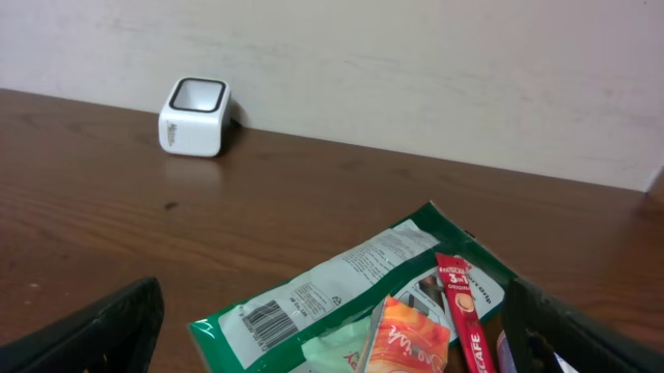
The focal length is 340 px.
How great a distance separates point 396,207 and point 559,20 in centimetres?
37.4

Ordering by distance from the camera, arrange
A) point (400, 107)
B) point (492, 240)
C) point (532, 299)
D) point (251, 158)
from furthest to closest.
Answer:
point (400, 107) → point (251, 158) → point (492, 240) → point (532, 299)

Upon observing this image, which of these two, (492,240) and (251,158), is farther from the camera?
(251,158)

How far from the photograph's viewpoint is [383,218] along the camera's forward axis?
430mm

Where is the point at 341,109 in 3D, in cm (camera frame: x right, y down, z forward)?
(2.3, -13.4, 59.3)

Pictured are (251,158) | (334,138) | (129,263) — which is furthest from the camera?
(334,138)

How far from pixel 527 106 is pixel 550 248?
258 mm

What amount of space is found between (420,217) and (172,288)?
26.9cm

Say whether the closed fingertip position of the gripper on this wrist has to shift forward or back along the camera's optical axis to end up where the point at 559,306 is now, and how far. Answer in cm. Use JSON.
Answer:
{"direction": "back", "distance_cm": 2.2}

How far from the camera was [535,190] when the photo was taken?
55.3 cm

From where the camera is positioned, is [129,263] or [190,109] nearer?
[129,263]

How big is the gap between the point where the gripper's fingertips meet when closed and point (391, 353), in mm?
127

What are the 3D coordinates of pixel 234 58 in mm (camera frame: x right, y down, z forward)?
(-160, -215, 569)

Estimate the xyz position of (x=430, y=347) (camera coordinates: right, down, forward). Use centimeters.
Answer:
(6.4, 10.4, 21.3)

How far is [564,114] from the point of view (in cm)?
55.9

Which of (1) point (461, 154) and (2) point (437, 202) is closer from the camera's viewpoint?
(2) point (437, 202)

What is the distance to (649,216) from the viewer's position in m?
0.529

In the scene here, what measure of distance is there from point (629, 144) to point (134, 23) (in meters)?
0.865

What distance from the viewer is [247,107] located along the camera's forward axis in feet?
2.001

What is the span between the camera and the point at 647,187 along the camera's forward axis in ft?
1.983

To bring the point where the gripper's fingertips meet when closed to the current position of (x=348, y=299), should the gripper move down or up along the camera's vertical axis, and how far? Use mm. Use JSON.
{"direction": "down", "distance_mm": 63}

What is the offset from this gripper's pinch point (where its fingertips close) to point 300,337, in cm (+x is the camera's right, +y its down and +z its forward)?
(-2.1, 7.9, 15.7)

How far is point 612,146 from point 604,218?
0.512 ft

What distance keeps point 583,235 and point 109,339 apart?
1.804 feet

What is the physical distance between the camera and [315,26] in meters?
0.533

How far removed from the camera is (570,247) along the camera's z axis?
42.5 cm

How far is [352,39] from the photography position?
1.761 feet
